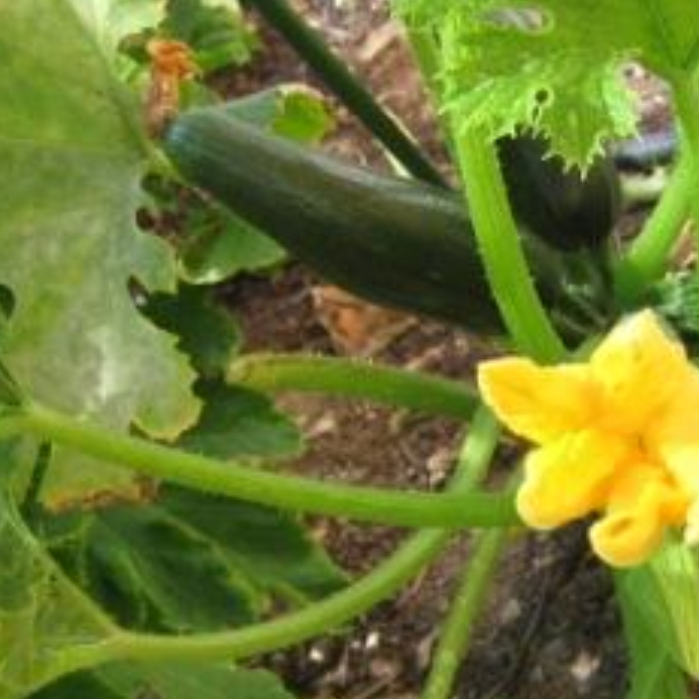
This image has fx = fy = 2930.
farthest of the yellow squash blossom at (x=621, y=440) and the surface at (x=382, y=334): surface at (x=382, y=334)
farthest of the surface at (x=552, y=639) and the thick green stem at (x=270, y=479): surface at (x=552, y=639)
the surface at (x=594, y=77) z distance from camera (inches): 46
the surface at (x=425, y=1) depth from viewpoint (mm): 1139
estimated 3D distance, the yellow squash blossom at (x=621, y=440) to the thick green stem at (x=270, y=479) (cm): 21
